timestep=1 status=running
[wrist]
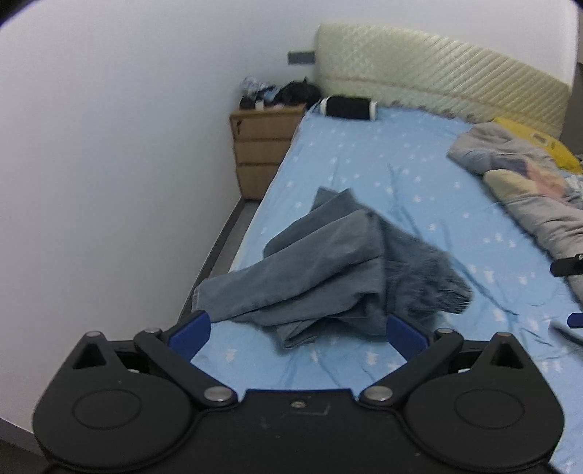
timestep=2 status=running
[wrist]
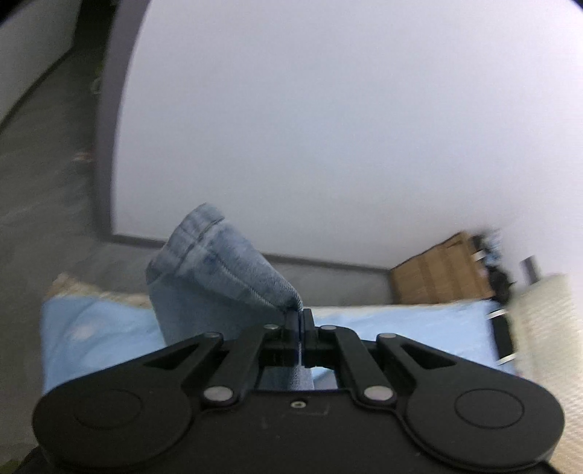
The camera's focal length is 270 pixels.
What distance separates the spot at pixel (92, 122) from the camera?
From the look of it, the spot at pixel (92, 122) is 100.0 centimetres from the camera.
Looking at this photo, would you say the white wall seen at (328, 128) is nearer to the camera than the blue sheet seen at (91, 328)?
No
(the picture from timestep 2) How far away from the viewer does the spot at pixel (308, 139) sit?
Relative to the camera, the spot at pixel (308, 139) sits at a depth of 65.1 centimetres.
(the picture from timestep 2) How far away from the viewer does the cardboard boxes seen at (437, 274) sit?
In camera coordinates, the cardboard boxes seen at (437, 274) have a depth of 140.0 centimetres.
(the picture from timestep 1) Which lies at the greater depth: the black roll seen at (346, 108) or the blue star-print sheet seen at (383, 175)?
Between the black roll seen at (346, 108) and the blue star-print sheet seen at (383, 175), the one lying at greater depth is the black roll.
